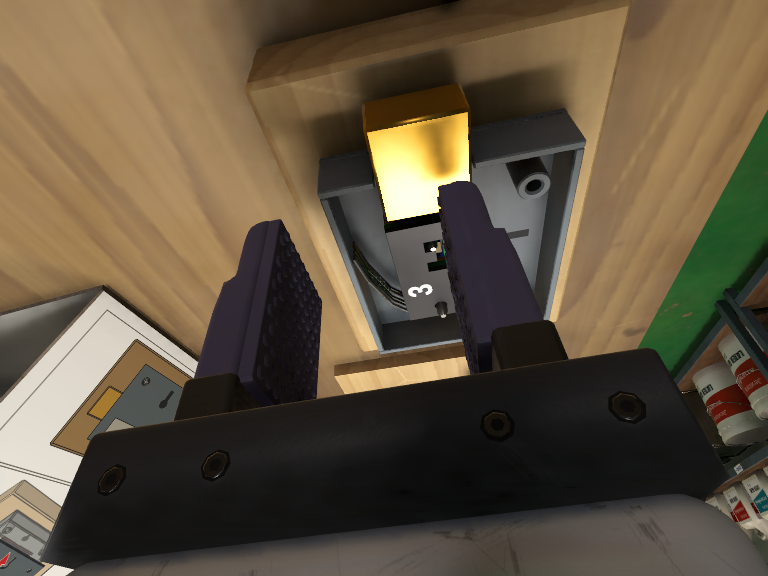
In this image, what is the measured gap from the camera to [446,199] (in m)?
0.109

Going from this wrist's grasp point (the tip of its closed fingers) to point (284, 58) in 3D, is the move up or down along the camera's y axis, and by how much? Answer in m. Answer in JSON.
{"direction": "up", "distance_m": 0.065}

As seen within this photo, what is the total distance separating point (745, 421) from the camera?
6.307 ft

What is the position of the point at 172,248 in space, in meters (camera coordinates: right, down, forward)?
(-0.112, -0.021, 0.225)

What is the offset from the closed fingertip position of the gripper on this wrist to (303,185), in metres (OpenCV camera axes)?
(-0.028, -0.028, 0.033)

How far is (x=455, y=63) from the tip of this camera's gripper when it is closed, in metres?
0.064

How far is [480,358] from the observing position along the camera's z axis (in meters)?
0.083

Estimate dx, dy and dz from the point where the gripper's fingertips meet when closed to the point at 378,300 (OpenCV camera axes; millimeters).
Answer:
(1, 18, 88)

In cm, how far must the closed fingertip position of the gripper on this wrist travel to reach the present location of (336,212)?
3.2

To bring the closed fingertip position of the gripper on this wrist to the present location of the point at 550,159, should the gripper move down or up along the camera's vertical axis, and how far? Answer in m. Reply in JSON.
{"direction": "up", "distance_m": 0.037}

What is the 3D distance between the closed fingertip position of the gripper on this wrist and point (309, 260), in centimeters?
11.6

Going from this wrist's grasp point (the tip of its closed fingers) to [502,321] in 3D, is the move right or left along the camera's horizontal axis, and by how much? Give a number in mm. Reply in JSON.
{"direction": "right", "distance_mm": 26}

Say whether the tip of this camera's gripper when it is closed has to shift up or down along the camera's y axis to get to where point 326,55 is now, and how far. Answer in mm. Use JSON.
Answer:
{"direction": "up", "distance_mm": 63}

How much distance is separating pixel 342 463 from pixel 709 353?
251.0 centimetres

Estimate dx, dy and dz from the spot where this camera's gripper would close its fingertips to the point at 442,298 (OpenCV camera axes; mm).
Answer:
(30, 16, 64)

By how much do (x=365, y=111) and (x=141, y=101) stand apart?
0.095 metres

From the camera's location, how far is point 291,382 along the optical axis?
105 mm

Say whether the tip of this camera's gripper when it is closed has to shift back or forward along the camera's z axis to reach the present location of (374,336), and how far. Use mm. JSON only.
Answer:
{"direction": "forward", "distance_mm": 82}

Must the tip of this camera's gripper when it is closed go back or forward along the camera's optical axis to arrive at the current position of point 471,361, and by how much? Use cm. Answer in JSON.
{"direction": "back", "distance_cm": 3.6}
